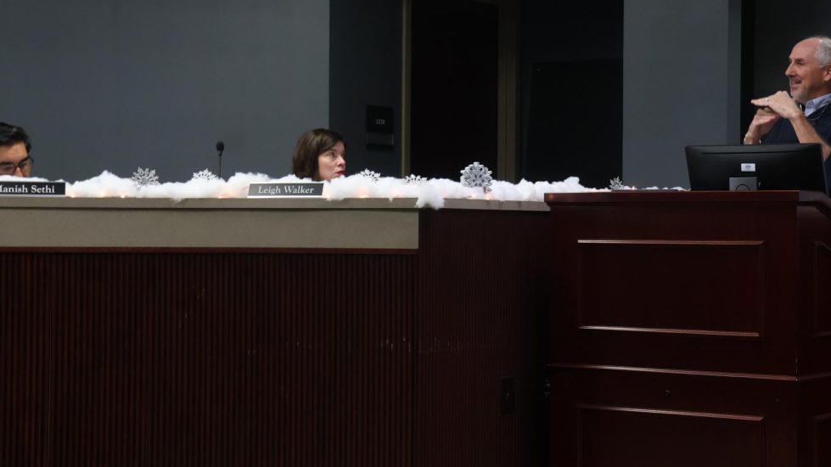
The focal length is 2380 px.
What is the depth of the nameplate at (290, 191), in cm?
661.3
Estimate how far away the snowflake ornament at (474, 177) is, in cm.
707.0
